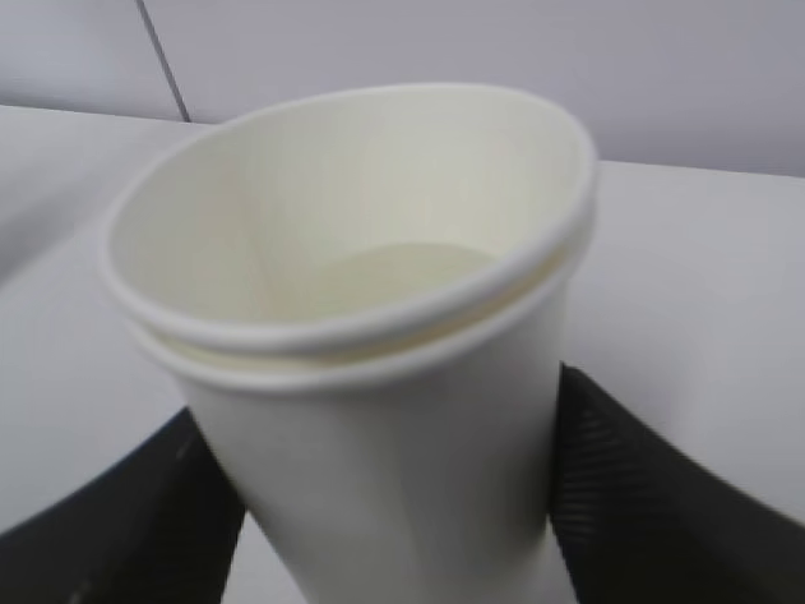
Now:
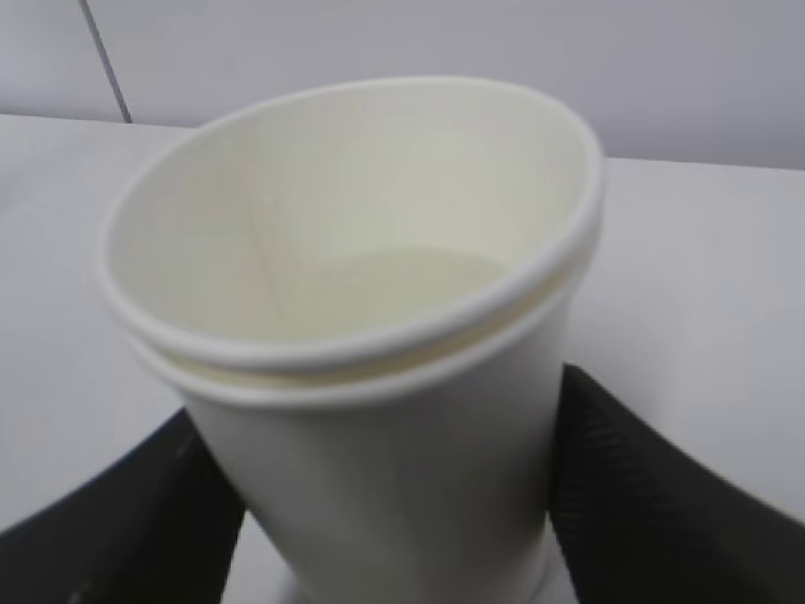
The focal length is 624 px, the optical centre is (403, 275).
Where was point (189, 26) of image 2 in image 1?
[243, 31]
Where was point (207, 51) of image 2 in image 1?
[261, 56]
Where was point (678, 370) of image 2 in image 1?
[733, 408]
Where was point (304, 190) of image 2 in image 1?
[392, 277]
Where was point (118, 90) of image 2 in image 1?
[174, 90]
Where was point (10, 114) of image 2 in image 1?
[70, 109]
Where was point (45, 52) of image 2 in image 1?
[102, 54]
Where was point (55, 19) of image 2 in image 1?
[112, 23]
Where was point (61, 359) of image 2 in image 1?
[155, 380]
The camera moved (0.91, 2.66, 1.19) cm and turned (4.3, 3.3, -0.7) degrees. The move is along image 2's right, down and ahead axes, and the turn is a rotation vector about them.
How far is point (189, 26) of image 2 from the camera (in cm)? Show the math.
In image 1: (243, 31)
Lens distortion: small
With the camera's turn undone = (243, 31) rotated by (-4.3, -3.3, 0.7) degrees = (212, 78)
Shift in y = 78 - 26 = 52 px
Pixels from centre = 78 - 275 = -197 px
Depth = (focal length × move down - pixels from centre × move ahead) / shift = (624 × 2.66 - (-197) × 1.19) / 52 = (1659.84 - (-234.43)) / 52 = 1894.27 / 52 = 36.4 cm
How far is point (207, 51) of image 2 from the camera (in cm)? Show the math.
In image 1: (261, 56)
Lens distortion: small
With the camera's turn undone = (261, 56) rotated by (-4.3, -3.3, 0.7) degrees = (229, 103)
Shift in y = 103 - 51 = 52 px
Pixels from centre = 103 - 275 = -172 px
Depth = (focal length × move down - pixels from centre × move ahead) / shift = (624 × 2.66 - (-172) × 1.19) / 52 = (1659.84 - (-204.68)) / 52 = 1864.52 / 52 = 35.9 cm
